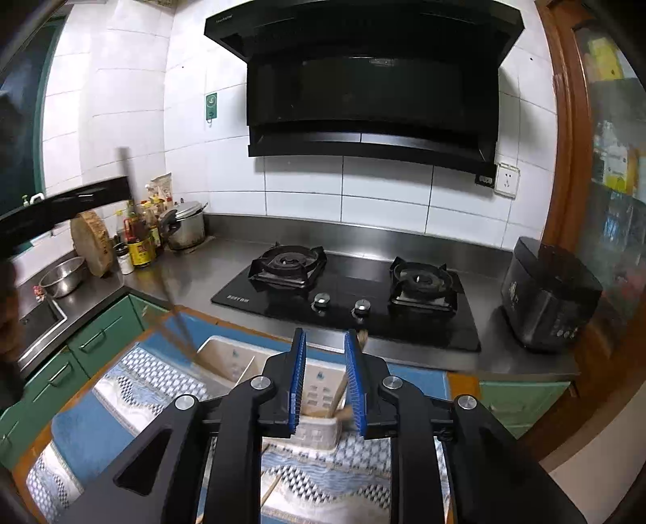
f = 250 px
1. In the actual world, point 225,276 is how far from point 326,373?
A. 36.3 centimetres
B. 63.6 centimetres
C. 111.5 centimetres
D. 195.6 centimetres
B. 63.6 centimetres
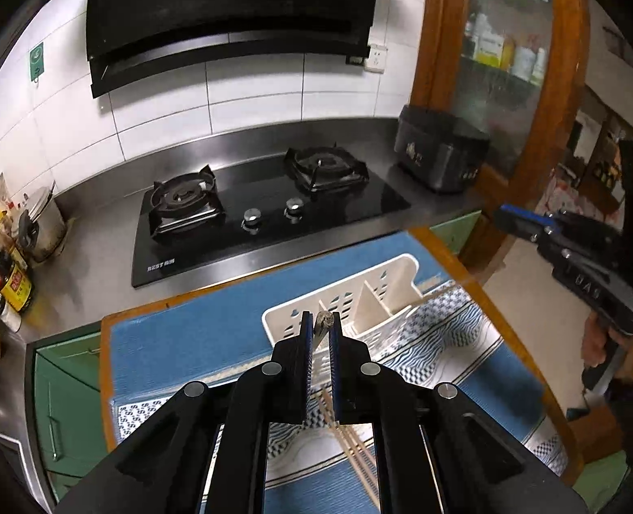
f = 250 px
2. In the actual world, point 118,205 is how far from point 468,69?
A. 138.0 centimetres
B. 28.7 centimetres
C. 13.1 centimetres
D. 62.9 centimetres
A. 138.0 centimetres
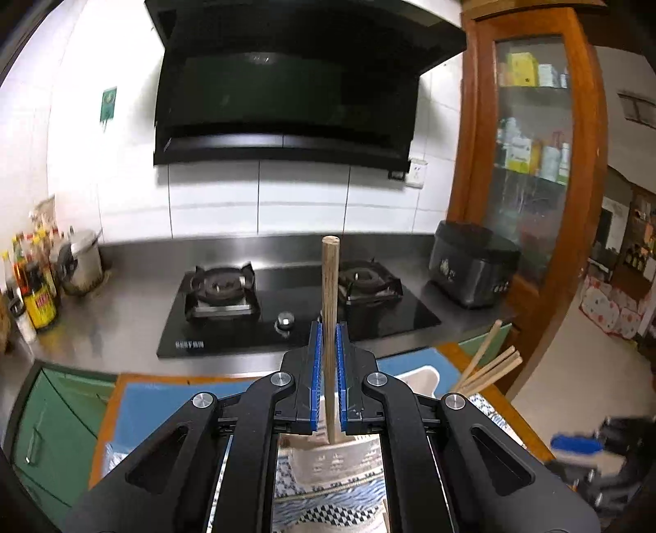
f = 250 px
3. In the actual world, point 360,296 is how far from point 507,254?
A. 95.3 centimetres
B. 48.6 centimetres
B. 48.6 centimetres
